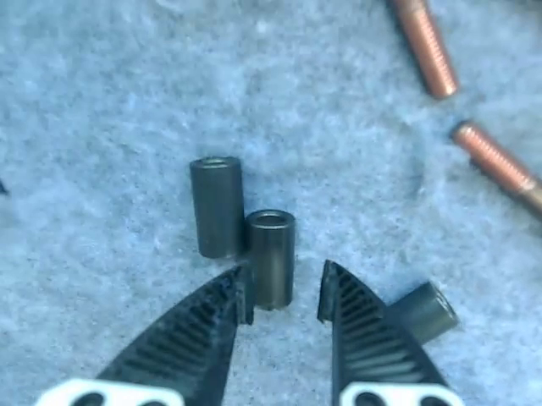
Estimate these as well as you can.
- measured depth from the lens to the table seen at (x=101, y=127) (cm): 14
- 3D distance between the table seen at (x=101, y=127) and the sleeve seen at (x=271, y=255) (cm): 8
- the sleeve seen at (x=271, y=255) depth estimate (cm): 14
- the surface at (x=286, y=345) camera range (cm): 16
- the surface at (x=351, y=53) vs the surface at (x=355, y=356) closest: surface at (x=355, y=356)
